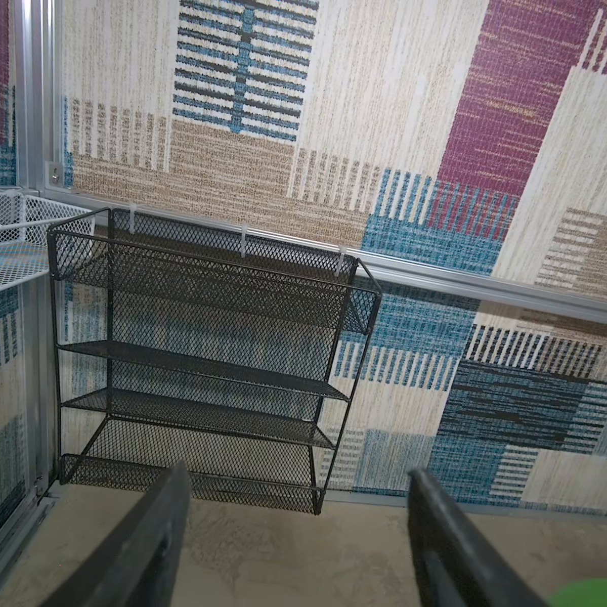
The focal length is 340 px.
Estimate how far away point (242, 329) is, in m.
0.516
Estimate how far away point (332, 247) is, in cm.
45.7
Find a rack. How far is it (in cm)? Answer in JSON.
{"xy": [186, 325], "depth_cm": 50.5}
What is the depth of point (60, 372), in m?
0.505
